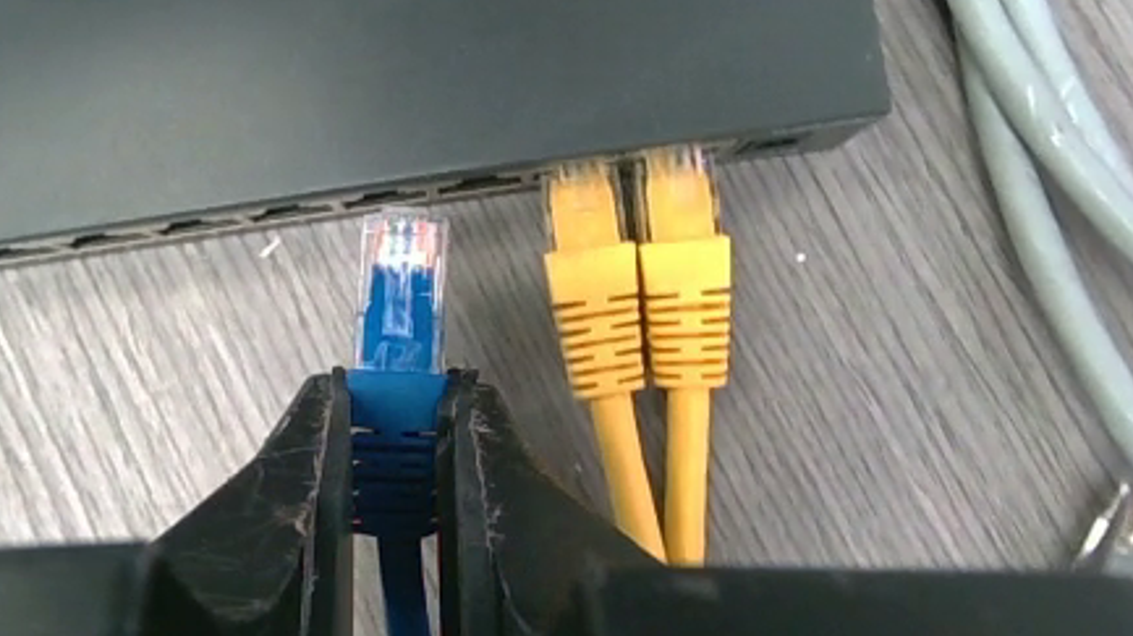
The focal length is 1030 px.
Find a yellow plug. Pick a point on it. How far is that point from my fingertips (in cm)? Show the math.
Where the fingertips would meet: at (411, 408), depth ≈ 14.9 cm
Yellow plug: at (592, 270), depth ≈ 14.8 cm
Ahead = object depth - fingertip depth = 14.8 - 14.9 = -0.1 cm
Right of the fingertips ≈ 2.6 cm
Down from the fingertips ≈ -2.0 cm
Total distance = sqrt(ahead^2 + right^2 + down^2) = sqrt((-0.1)^2 + 2.6^2 + (-2.0)^2) = 3.3 cm
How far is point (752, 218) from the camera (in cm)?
16.3
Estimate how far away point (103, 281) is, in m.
0.17
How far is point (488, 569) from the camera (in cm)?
8.1
